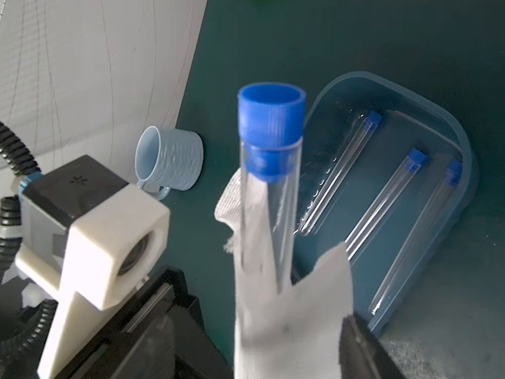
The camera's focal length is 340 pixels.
**In this camera frame, is the blue cap located at x=271, y=103 above or below where the gripper is pointing, i.e. should it move up or down?**
Up.

**what depth is the blue cap located at x=271, y=103 at
Answer in centimetres. A rough figure will do. Write numbers in words.**
Eight centimetres.

**If I'm looking through this camera, how far away is the blue plastic tray located at x=418, y=125, in centimetres? A rough figure will do. Write numbers in words.**
Thirty-four centimetres.

**How far left or right should I steer the arm to line up with the blue plastic tray located at x=418, y=125, in centimetres? A rough figure will do. Write numbers in words.**
Right: seventeen centimetres.

